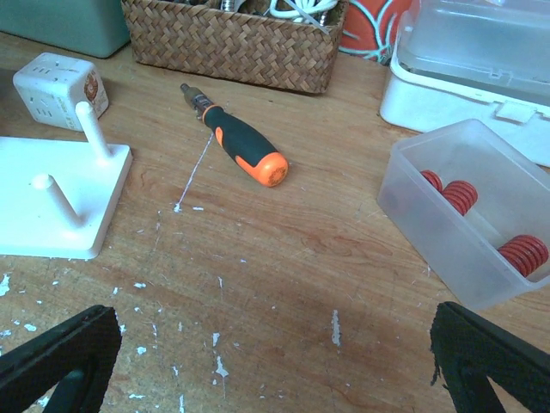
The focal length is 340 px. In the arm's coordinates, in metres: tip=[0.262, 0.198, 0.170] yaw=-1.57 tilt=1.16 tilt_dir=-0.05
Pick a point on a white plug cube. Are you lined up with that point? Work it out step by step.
White plug cube: pixel (52, 86)
Going straight down, the gripper lands at: (252, 407)
Error right in the image ≈ -0.206 m
Error up in the image ≈ 0.248 m
Image right, in the arm's axes = (cos(yaw), sin(yaw)) = (cos(-1.57), sin(-1.57)) = (0.001, -1.000)
Image up, in the arm's axes = (-sin(yaw), cos(yaw)) = (1.000, 0.001)
Move = error right × image right + error up × image up = -0.206 × (0.001, -1.000) + 0.248 × (1.000, 0.001) = (0.248, 0.206) m
Goal = tip + move = (0.262, 0.198) + (0.248, 0.206) = (0.510, 0.404) m
Length of the move = √(0.248² + 0.206²) = 0.322 m
Lined up (within 0.02 m)? 0.322 ≥ 0.02, so no
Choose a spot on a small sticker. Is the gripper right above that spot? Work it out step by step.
Small sticker: pixel (91, 86)
Going straight down, the gripper lands at: (252, 407)
Error right in the image ≈ -0.186 m
Error up in the image ≈ 0.279 m
Image right, in the arm's axes = (cos(yaw), sin(yaw)) = (cos(-1.57), sin(-1.57)) = (0.001, -1.000)
Image up, in the arm's axes = (-sin(yaw), cos(yaw)) = (1.000, 0.001)
Move = error right × image right + error up × image up = -0.186 × (0.001, -1.000) + 0.279 × (1.000, 0.001) = (0.279, 0.186) m
Goal = tip + move = (0.262, 0.198) + (0.279, 0.186) = (0.541, 0.384) m
Length of the move = √(0.279² + 0.186²) = 0.335 m
Lined up (within 0.02 m)? 0.335 ≥ 0.02, so no
